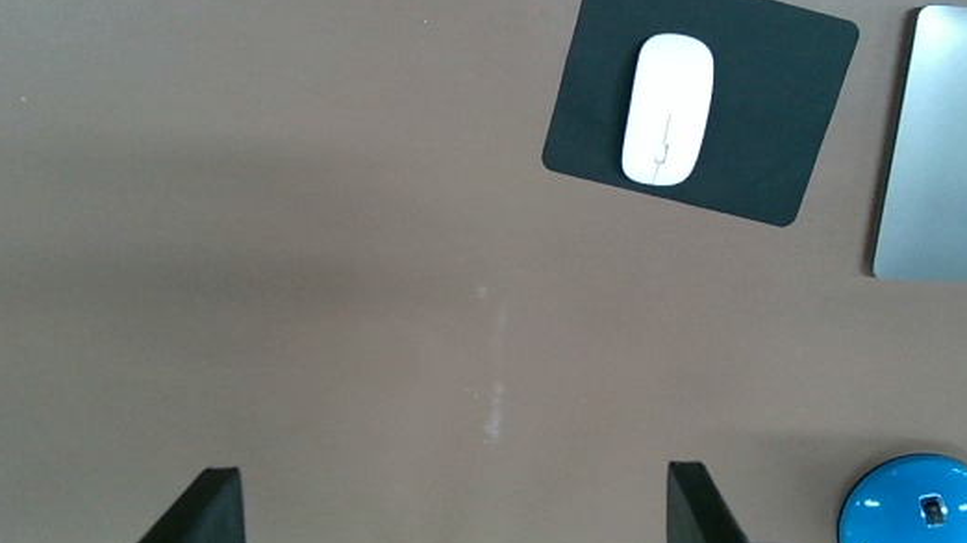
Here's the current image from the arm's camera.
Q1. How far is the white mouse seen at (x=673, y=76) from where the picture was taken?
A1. 51.7cm.

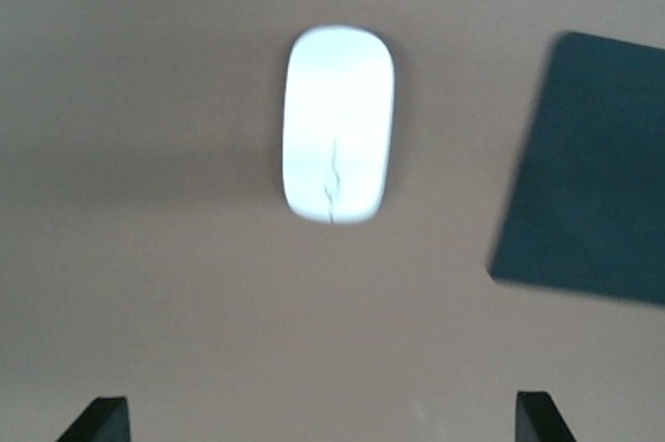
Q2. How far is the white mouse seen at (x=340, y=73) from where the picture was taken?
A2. 36.0cm.

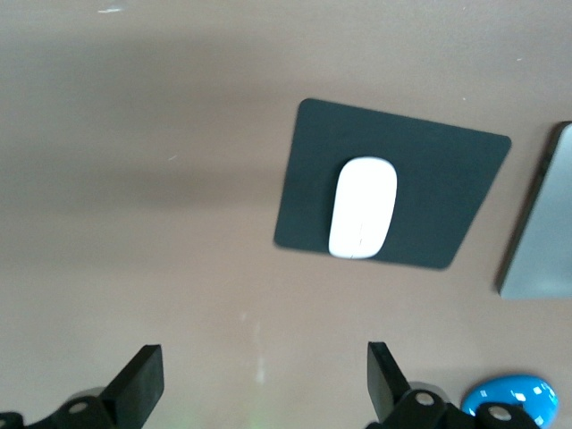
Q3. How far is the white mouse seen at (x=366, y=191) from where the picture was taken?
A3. 32.6cm.

